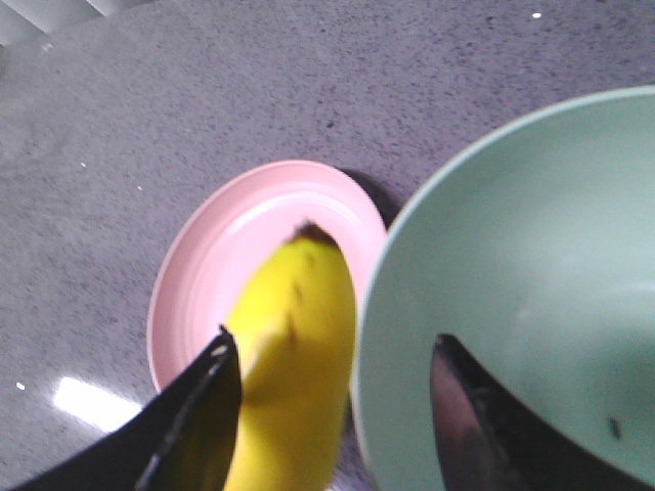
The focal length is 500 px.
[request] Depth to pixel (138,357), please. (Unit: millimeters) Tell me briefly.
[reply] The distance from the camera to pixel (138,357) is 403 millimeters.
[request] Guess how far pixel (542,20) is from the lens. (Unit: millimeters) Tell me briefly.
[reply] The depth of pixel (542,20) is 338 millimeters.
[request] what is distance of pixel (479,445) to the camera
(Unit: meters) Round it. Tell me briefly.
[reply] Pixel (479,445) has a depth from the camera of 0.08 meters.
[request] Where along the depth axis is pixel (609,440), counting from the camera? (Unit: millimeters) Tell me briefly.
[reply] Looking through the camera, pixel (609,440) is about 217 millimeters away.
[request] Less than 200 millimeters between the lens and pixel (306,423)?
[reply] Yes
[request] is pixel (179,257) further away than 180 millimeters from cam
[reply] Yes
